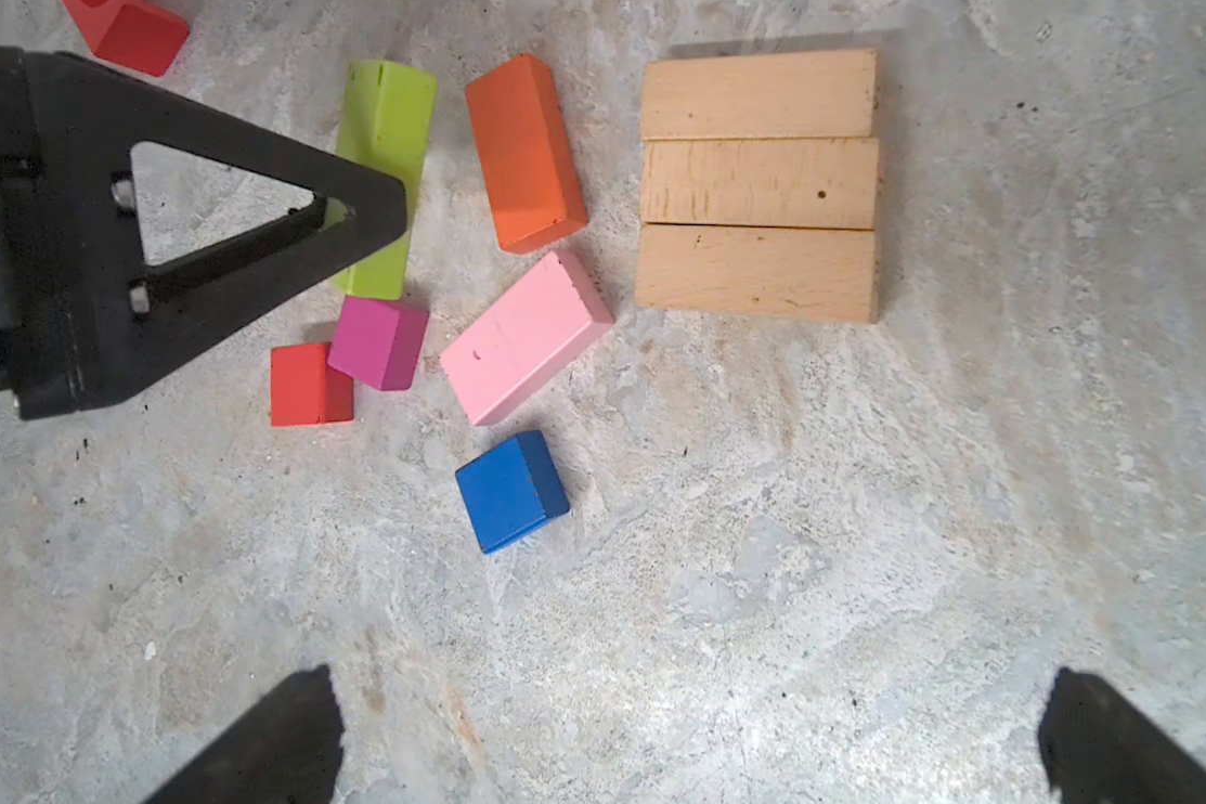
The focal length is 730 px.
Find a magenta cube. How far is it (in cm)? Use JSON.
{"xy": [380, 333], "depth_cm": 27.4}
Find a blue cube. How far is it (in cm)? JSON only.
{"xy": [510, 485], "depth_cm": 24.8}
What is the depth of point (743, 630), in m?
0.229
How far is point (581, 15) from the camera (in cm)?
26.7
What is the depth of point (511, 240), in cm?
25.5
